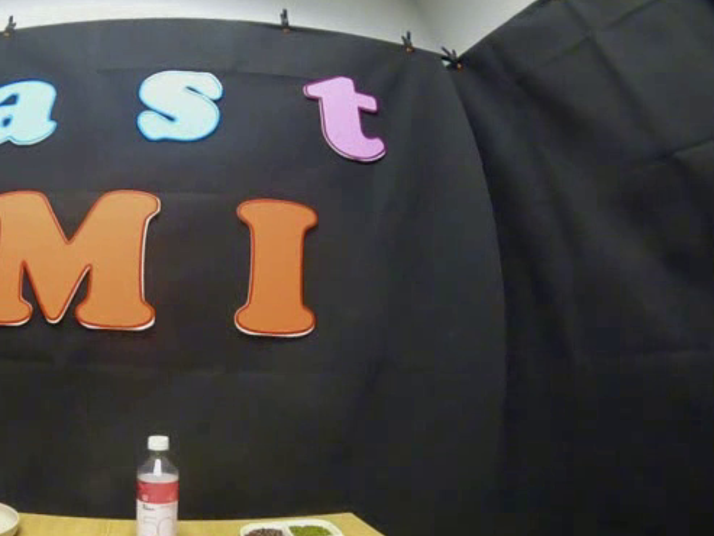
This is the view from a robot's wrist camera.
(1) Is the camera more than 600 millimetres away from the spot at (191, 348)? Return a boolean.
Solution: true
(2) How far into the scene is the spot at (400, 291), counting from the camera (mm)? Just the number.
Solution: 974
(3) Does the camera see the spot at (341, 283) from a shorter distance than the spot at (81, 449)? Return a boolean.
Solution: false
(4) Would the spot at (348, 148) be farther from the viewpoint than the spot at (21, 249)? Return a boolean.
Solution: true
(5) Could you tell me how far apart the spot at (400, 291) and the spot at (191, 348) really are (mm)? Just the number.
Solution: 436
